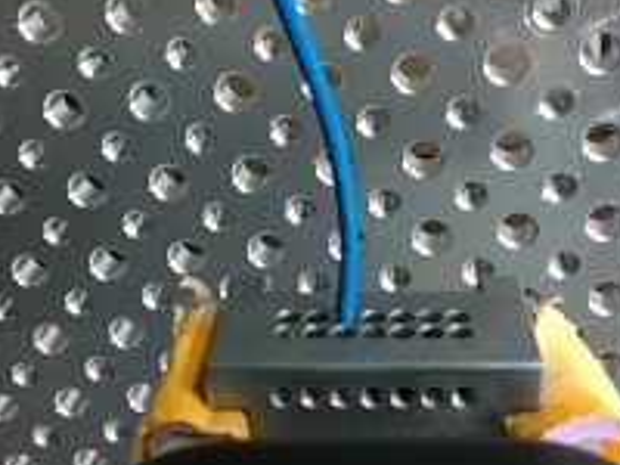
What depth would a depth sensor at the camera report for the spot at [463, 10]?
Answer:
Depth: 0.197 metres.
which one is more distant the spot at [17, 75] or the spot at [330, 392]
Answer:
The spot at [17, 75] is more distant.
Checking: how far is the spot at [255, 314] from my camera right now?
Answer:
Roughly 0.127 metres from the viewpoint.
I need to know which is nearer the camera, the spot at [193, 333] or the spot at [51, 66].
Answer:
It's the spot at [193, 333].
